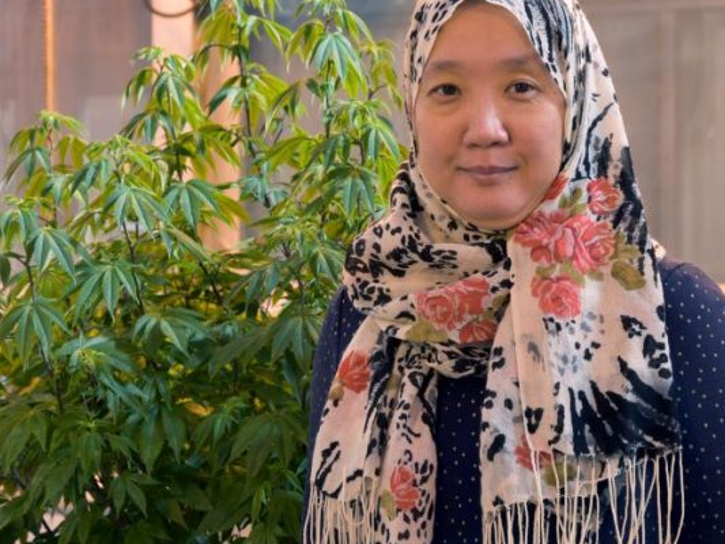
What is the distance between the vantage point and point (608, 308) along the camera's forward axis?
4.48 ft

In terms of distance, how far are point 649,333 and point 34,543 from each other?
126cm

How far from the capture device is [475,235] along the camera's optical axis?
145 centimetres

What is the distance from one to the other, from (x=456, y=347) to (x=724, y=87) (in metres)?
2.70

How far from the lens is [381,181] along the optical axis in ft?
7.74

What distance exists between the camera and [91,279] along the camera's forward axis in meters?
2.25

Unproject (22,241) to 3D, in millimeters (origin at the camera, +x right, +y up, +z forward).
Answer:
(-458, 42, 2314)

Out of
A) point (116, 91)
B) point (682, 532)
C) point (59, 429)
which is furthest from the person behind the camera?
point (116, 91)

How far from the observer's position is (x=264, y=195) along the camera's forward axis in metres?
2.43

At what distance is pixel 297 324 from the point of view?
2.22 m

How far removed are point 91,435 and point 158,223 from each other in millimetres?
345

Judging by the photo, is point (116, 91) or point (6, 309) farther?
point (116, 91)

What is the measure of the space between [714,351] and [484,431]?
19cm

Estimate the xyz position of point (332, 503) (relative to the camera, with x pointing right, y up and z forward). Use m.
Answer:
(-0.03, -0.21, 1.52)

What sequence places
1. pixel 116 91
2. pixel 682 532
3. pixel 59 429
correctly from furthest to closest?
pixel 116 91 > pixel 59 429 > pixel 682 532

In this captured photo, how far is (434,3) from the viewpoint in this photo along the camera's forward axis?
1393 mm

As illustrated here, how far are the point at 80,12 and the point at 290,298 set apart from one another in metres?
2.62

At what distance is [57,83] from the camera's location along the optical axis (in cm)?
479

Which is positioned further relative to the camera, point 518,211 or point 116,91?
point 116,91

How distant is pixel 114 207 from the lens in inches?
90.0

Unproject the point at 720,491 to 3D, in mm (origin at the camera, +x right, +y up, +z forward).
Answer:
(280, -172, 1323)

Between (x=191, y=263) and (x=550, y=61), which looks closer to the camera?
(x=550, y=61)

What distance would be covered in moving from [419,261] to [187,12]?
3041 mm
